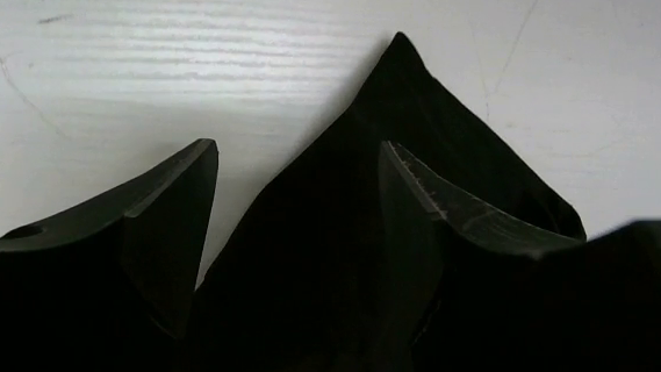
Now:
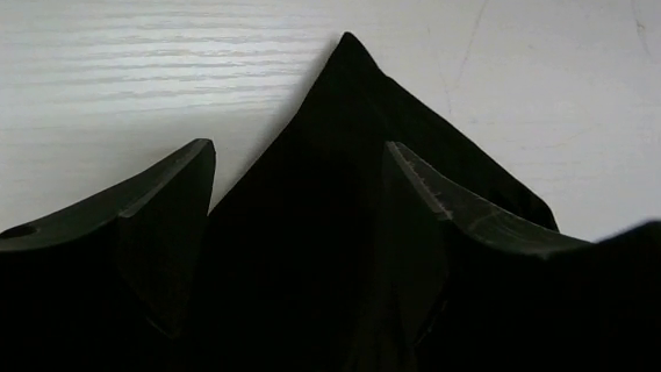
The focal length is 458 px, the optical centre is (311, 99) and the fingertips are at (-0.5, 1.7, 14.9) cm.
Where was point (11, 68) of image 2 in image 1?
[89, 42]
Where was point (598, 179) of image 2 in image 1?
[627, 190]
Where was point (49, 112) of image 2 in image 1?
[121, 86]
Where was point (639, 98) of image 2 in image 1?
out of view
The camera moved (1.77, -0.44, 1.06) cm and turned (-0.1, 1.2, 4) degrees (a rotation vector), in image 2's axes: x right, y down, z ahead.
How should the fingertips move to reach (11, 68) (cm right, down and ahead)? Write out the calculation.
Same point in image 1: (89, 42)
Lens distortion: small
With the camera's turn undone = (89, 42) rotated by (0.1, -1.2, -4) degrees = (73, 57)
Parallax in x = 73 - 11 = 62 px
Pixels from centre = 73 - 311 = -238 px
Depth = (focal length × move right - pixels from centre × move ahead) / parallax = (458 × 1.77 - (-238) × 1.06) / 62 = (810.66 - (-252.28)) / 62 = 1062.94 / 62 = 17.1 cm
Right of the camera ≈ -11.4 cm
Down from the camera ≈ -1.2 cm
Offset = (right, down, depth) - fingertips = (-11.4, -1.2, 17.1) - (-0.5, 1.7, 14.9) = (-10.9, -2.9, 2.2) cm
Between the fingers? no
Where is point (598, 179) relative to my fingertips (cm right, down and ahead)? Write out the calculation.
Same point in image 1: (627, 190)
Lens distortion: small
With the camera's turn undone = (627, 190) rotated by (0.1, -1.2, -4) degrees = (618, 166)
Parallax in x = 618 - 598 = 20 px
Pixels from centre = 618 - 311 = 307 px
Depth = (focal length × move right - pixels from centre × move ahead) / parallax = (458 × 1.77 - 307 × 1.06) / 20 = (810.66 - 325.42) / 20 = 485.24 / 20 = 24.3 cm
Right of the camera ≈ 15.4 cm
Down from the camera ≈ 4.3 cm
Offset = (right, down, depth) - fingertips = (15.4, 4.3, 24.3) - (-0.5, 1.7, 14.9) = (15.9, 2.6, 9.4) cm
Between the fingers? no
